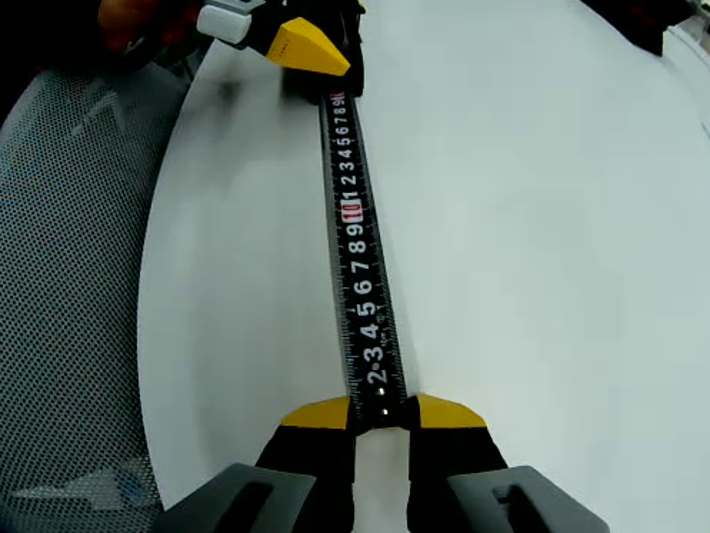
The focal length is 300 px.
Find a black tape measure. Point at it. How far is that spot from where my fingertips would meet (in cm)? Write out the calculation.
Where the fingertips would meet: at (392, 383), depth ~ 12.5 cm
Black tape measure: at (369, 339), depth ~ 11.6 cm
Ahead = object depth - fingertip depth = 11.6 - 12.5 = -0.9 cm
Right of the fingertips ~ -1.0 cm
Down from the fingertips ~ -2.4 cm
Straight-line distance = sqrt(ahead**2 + right**2 + down**2) = sqrt((-0.9)**2 + (-1.0)**2 + (-2.4)**2) = 2.8 cm
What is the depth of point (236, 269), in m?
0.158
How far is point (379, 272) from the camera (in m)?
0.127
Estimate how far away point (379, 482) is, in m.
0.112
